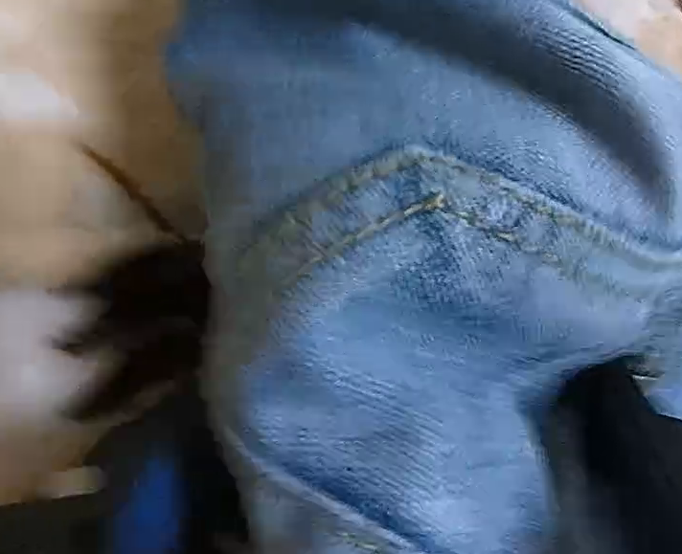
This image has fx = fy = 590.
Along the viewing direction, how far away is pixel x=601, y=199? Measure in metres.
Answer: Close to 0.073 meters.
Which is farther out, pixel x=108, y=221 or pixel x=228, y=151?
Answer: Pixel x=108, y=221, it's more distant.
Looking at this photo, what's the depth of pixel x=436, y=102? Measure in metres.
Answer: Roughly 0.073 meters from the viewpoint.
What's the distance to pixel x=444, y=4 from the camera position? Measure in metres.
Answer: Depth: 0.072 meters.
How far is pixel x=366, y=523 from me, looking through this camera? Measure in metres.
Answer: 0.067 meters, roughly.
Where along the depth axis is pixel x=619, y=461, counting from the camera? Measure in metres.
Answer: Looks like 0.078 meters.
what is distance between pixel x=444, y=4 and pixel x=366, y=523
Measure in metres.
Answer: Around 0.068 meters.
